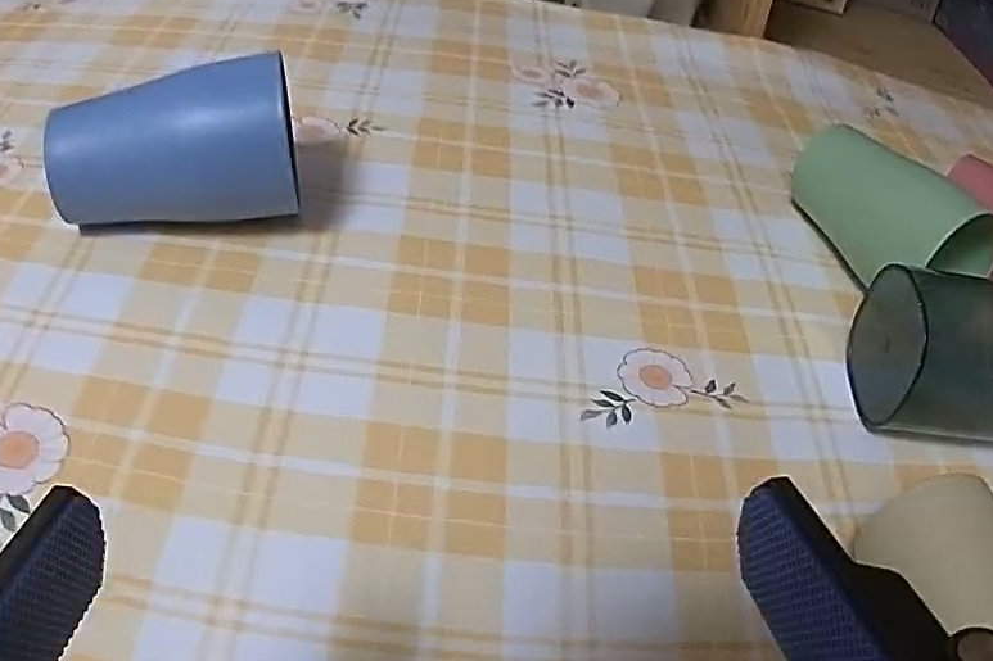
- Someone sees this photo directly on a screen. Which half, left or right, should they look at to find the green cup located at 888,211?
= right
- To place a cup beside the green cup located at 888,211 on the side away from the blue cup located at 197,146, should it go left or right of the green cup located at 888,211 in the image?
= right
